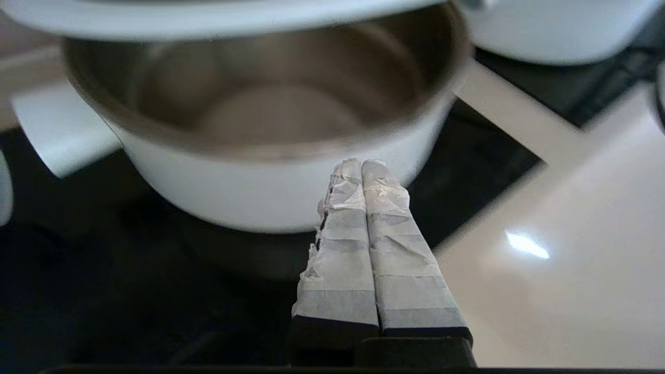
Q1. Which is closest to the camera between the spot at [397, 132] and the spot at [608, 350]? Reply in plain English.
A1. The spot at [397, 132] and the spot at [608, 350] differ in depth, and the closer of them is the spot at [397, 132].

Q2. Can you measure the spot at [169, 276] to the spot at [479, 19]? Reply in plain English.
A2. Straight-line distance, the spot at [169, 276] to the spot at [479, 19]: 46.0 cm.

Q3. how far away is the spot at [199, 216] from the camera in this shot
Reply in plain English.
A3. The distance from the camera to the spot at [199, 216] is 28.1 cm.

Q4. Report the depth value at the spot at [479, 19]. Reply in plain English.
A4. The spot at [479, 19] is at a depth of 43.1 cm.

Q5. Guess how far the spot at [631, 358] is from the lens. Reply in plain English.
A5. The spot at [631, 358] sits 25.8 cm from the camera.

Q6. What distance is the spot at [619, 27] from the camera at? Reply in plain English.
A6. Judging by eye, the spot at [619, 27] is 42.8 cm from the camera.

